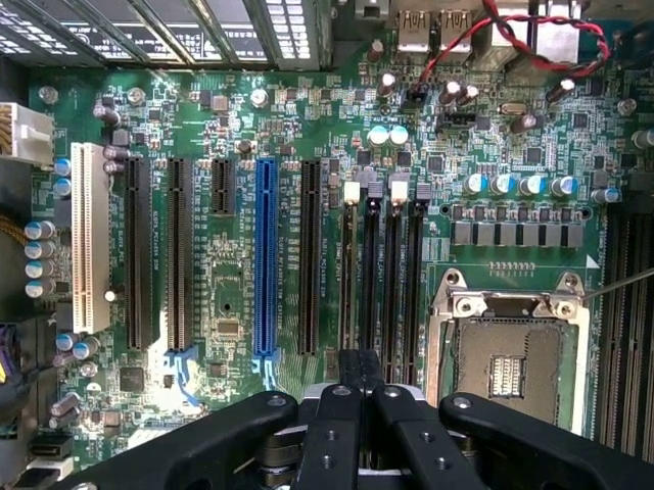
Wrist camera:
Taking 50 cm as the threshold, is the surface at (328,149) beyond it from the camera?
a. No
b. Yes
a.
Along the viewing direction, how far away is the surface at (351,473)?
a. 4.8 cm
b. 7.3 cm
b.
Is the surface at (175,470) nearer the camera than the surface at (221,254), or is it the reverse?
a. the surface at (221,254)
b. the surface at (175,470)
b.
